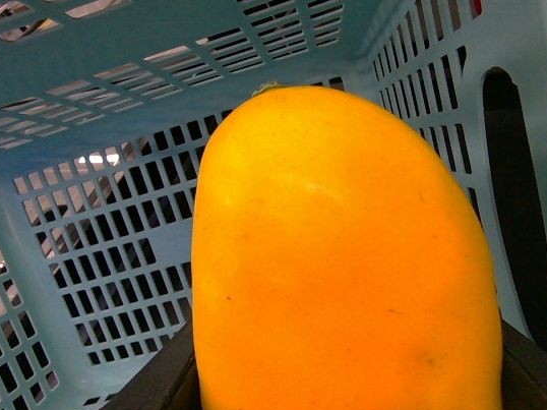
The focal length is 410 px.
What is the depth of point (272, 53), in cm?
24.0
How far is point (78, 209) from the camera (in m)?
0.321
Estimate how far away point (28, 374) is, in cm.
31.1
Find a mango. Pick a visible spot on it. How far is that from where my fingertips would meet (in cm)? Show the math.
Where the fingertips would meet: at (334, 307), depth: about 10.0 cm
Mango: at (348, 274), depth: about 6.6 cm
Forward = object depth - fingertip depth = 6.6 - 10.0 = -3.4 cm
Right of the fingertips: about 0.0 cm
Down from the fingertips: about -1.3 cm
Distance = sqrt(forward^2 + right^2 + down^2) = sqrt((-3.4)^2 + 0.0^2 + (-1.3)^2) = 3.6 cm
